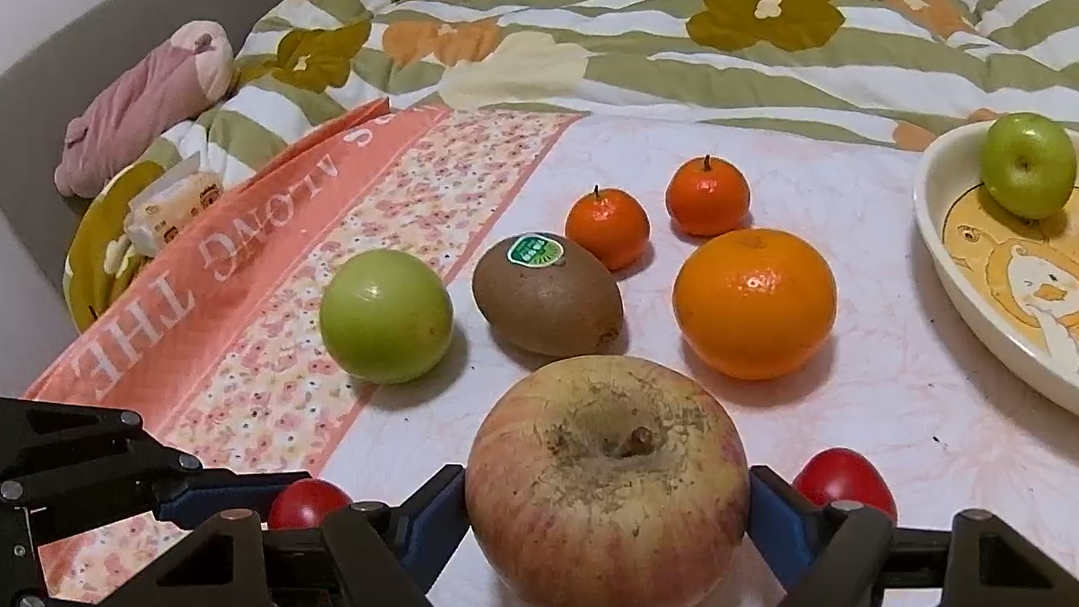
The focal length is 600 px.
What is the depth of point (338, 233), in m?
0.335
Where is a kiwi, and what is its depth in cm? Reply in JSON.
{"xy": [547, 295], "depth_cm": 22.1}
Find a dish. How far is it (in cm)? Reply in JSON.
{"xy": [997, 338], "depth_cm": 17.9}
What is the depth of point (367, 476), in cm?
21.6
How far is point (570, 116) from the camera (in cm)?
38.8
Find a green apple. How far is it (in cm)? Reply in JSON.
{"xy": [386, 315], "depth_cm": 21.7}
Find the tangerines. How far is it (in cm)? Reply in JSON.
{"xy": [607, 226], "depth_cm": 25.7}
